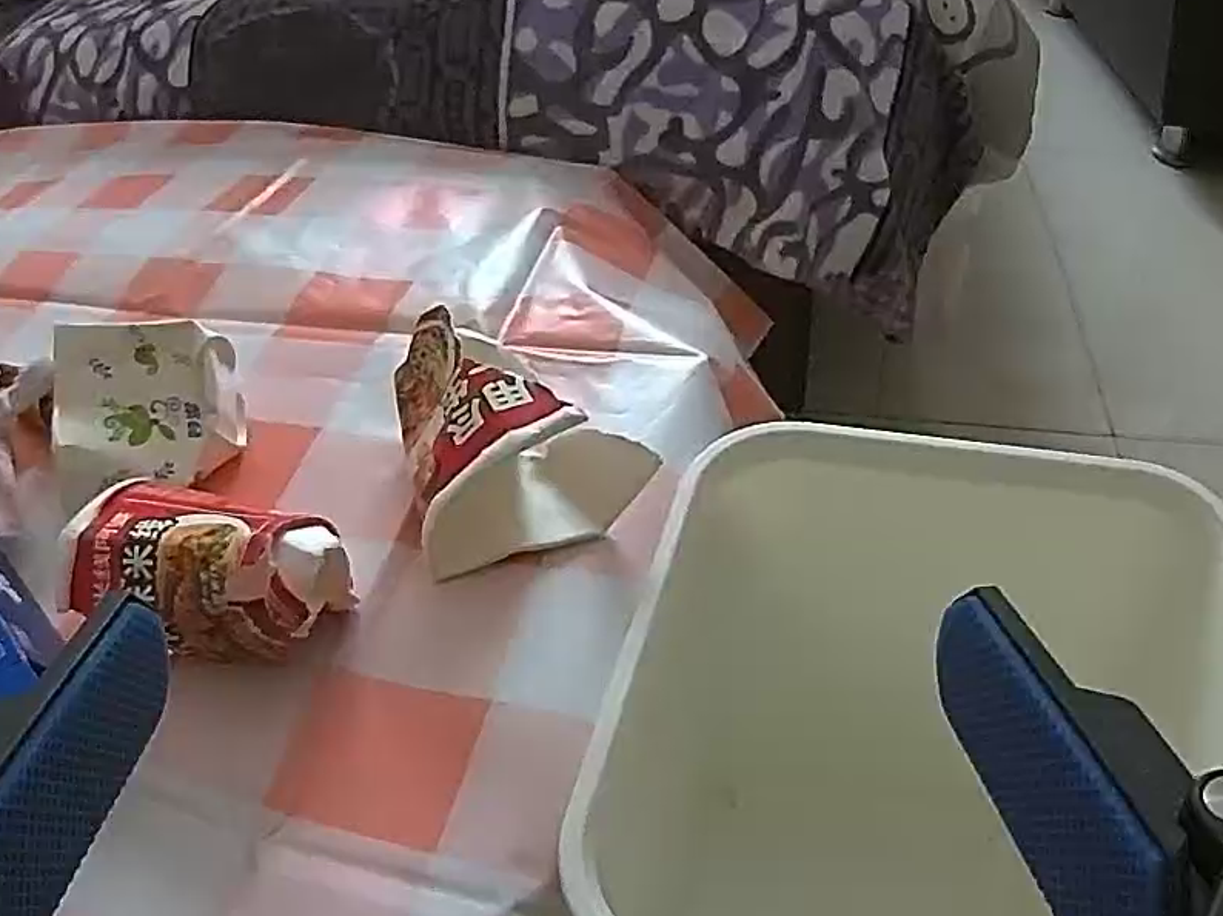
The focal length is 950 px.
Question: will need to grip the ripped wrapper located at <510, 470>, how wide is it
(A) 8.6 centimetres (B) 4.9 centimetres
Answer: (A) 8.6 centimetres

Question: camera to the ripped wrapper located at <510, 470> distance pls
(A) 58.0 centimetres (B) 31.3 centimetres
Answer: (B) 31.3 centimetres

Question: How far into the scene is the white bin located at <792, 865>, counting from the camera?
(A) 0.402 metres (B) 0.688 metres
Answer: (A) 0.402 metres

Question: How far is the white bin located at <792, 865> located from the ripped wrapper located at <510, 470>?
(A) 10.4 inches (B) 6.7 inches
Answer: (A) 10.4 inches

